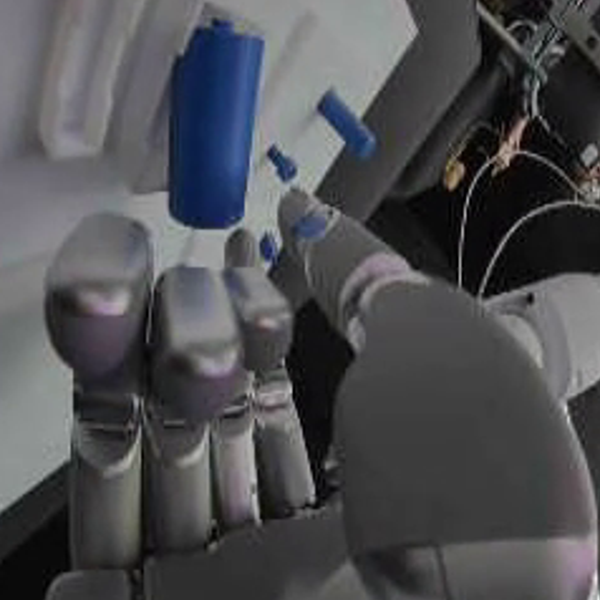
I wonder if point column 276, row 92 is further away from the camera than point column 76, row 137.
yes
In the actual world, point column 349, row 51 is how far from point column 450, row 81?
approx. 14.1 inches
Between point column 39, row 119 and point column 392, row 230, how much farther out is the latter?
approx. 89.2 inches
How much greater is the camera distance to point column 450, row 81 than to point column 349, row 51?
approx. 10.1 inches
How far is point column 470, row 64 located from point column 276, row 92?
approx. 18.9 inches
